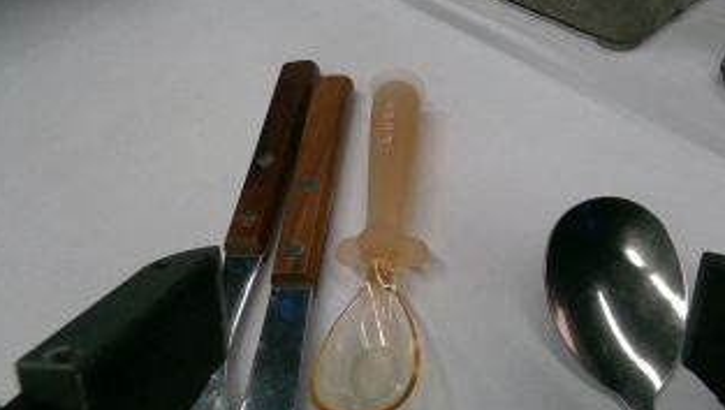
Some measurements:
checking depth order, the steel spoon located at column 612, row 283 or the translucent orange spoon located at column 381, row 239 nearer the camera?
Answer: The steel spoon is closer.
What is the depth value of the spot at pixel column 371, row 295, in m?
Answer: It's 0.139m away.
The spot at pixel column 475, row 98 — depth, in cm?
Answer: It's about 19.6cm away.
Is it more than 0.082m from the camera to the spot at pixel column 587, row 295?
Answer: yep
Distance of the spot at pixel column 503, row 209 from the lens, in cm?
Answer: Around 15.7cm.
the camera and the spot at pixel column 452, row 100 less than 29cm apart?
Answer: yep
